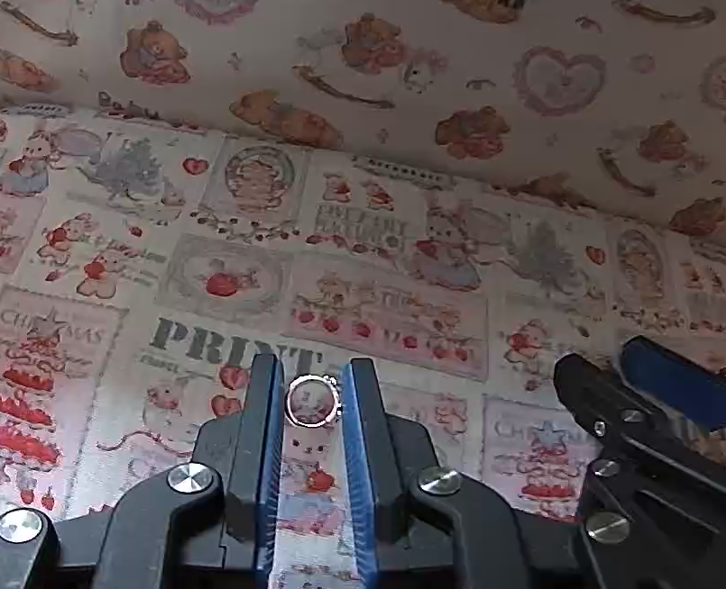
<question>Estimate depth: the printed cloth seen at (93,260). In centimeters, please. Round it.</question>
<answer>The camera sees the printed cloth seen at (93,260) at a depth of 18 cm.</answer>
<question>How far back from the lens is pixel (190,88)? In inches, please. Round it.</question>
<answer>In camera coordinates, pixel (190,88) has a depth of 8 in.</answer>
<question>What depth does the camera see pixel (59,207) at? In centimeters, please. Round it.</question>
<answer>Looking through the camera, pixel (59,207) is about 19 cm away.</answer>
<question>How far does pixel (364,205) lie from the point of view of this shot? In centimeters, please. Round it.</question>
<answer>Measured from the camera, pixel (364,205) is 21 cm away.</answer>
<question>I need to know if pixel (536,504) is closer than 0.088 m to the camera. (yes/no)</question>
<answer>no</answer>
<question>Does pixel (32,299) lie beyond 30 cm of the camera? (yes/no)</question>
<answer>no</answer>
